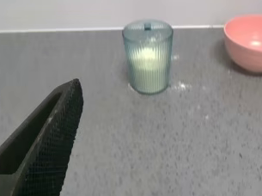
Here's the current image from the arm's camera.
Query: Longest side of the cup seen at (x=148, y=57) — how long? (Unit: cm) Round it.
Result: 13 centimeters
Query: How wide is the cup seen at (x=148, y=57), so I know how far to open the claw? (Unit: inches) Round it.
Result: 3 inches
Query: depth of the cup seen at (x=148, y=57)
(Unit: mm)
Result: 450 millimeters
